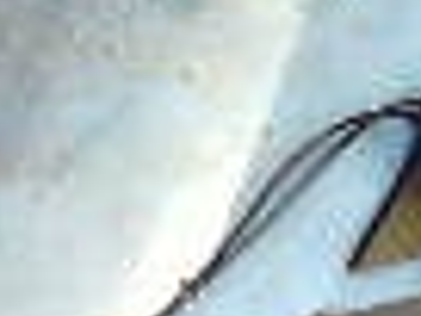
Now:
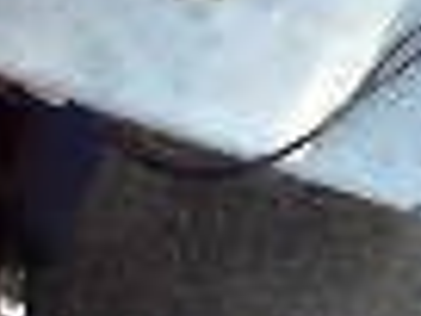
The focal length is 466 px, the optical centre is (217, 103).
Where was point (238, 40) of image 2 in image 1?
[14, 233]
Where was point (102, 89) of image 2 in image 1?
out of view
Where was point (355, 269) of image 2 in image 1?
hidden
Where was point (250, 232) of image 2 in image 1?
hidden
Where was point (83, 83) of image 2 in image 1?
out of view
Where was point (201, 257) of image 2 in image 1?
out of view
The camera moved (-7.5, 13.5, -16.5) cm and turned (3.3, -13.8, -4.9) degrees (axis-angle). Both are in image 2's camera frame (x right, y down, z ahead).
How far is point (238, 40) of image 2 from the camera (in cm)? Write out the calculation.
Match in image 1: (14, 233)
Lens distortion: too large to triangulate
Depth by eye ≈ 41.6 cm
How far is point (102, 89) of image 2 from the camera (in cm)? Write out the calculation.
Match in image 1: out of view, so can't triangulate
Depth by eye ≈ 39.7 cm
